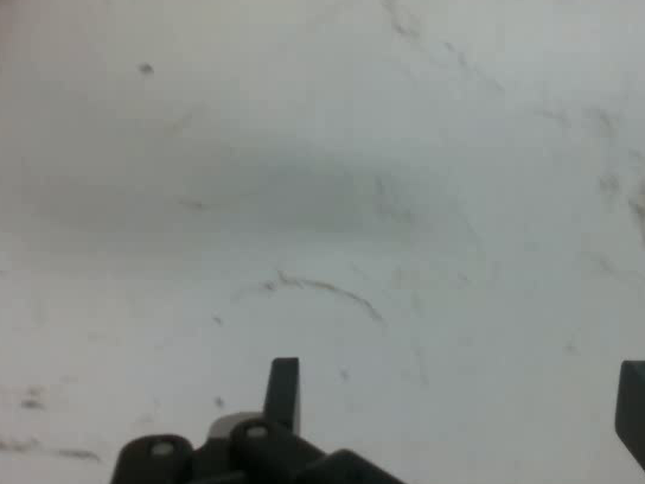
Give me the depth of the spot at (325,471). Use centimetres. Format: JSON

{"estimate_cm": 10.8}

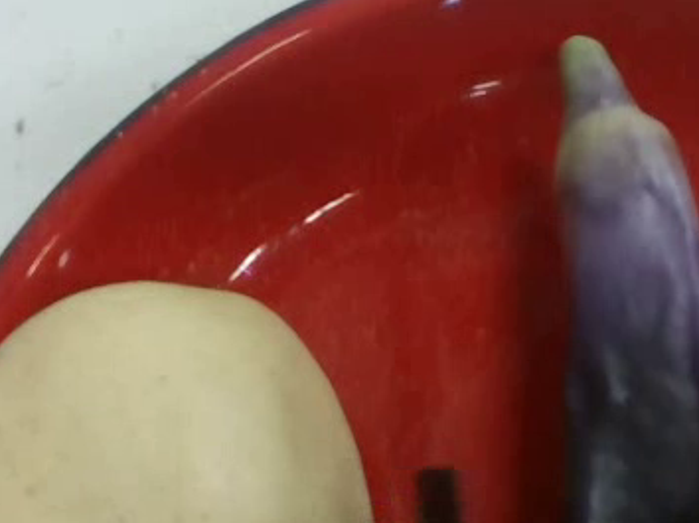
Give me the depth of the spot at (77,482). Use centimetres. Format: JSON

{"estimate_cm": 19.3}

